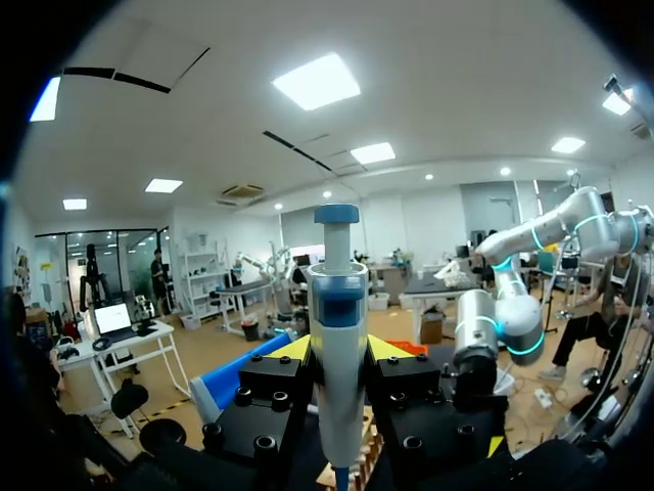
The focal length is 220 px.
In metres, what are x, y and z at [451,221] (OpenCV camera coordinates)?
(2.812, -0.852, 4.806)

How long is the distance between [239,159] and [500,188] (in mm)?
5862

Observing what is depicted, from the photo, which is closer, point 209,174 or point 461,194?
point 209,174

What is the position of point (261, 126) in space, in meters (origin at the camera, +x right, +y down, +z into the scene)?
(-0.837, -1.425, 1.975)

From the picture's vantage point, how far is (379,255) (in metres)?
5.401

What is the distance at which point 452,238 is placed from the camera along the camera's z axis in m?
4.815

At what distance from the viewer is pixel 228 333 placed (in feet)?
10.332

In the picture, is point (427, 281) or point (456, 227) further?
point (456, 227)

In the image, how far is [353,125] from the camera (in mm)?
2240

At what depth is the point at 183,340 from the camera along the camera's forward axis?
2.746 meters

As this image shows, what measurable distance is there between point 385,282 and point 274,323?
2.220m

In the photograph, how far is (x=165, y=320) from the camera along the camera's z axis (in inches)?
143.69

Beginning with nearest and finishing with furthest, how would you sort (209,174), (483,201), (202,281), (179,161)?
1. (179,161)
2. (209,174)
3. (202,281)
4. (483,201)

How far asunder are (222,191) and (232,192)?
222 millimetres

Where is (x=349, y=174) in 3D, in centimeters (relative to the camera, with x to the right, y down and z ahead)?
(24.6, -157.9, 400.2)

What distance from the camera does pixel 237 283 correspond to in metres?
4.959

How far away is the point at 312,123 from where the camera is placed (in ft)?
6.908

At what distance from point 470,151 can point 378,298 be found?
3.157 metres

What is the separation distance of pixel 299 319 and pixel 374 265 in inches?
96.59

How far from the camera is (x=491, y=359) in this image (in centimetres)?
28.0

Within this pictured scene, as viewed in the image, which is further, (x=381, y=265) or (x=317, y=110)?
(x=381, y=265)

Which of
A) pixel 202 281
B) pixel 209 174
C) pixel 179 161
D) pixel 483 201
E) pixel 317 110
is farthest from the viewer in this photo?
pixel 483 201

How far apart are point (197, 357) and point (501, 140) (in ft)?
17.886
